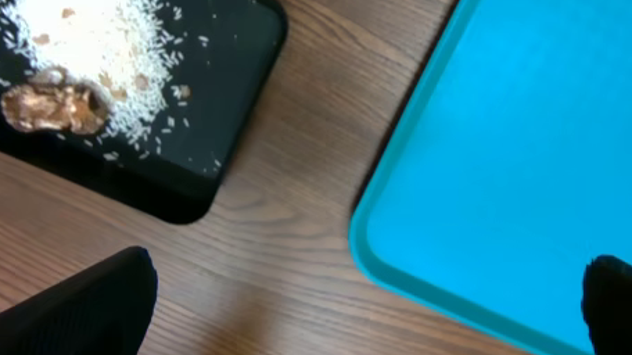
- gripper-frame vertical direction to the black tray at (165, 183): Down
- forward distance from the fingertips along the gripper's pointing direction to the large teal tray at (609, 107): 27.2 cm
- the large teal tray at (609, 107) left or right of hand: Right
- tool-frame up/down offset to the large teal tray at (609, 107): Down by 8.9 cm
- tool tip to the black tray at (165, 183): 32.4 cm
